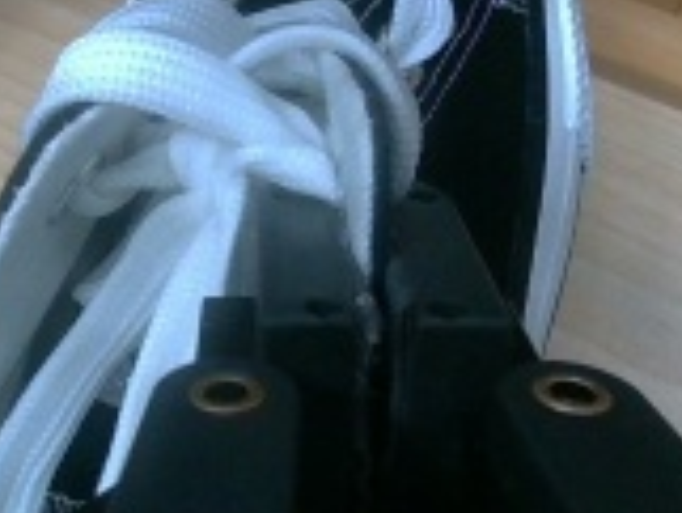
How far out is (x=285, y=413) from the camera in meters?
0.071

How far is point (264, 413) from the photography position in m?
0.070

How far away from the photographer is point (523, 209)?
0.135 metres

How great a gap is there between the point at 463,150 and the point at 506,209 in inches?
0.48

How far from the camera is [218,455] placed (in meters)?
0.066

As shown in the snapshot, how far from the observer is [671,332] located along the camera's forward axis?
226 mm

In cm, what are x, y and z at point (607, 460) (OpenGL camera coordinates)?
(1.9, -1.4, -6.8)

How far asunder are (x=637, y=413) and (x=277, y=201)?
0.166 ft

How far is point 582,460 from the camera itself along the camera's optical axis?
0.221ft

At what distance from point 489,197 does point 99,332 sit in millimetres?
59

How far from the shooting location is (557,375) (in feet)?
0.254

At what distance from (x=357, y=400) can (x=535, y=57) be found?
7.7 centimetres

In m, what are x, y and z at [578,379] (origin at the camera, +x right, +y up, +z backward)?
(0.019, -0.010, -0.077)

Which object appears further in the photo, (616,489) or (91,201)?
(91,201)

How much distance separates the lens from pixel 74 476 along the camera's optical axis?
12.2 centimetres

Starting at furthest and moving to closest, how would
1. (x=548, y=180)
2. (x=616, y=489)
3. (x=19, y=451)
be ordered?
(x=548, y=180) → (x=19, y=451) → (x=616, y=489)

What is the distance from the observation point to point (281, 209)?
0.106 m

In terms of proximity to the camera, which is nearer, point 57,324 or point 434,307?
point 434,307

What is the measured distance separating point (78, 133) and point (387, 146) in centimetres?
3.9

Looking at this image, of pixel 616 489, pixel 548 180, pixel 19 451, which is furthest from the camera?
pixel 548 180

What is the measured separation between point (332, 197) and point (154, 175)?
0.094 feet

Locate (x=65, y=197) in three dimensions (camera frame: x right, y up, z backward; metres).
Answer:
(-0.038, 0.008, -0.123)

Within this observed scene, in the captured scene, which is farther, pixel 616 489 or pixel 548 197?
pixel 548 197
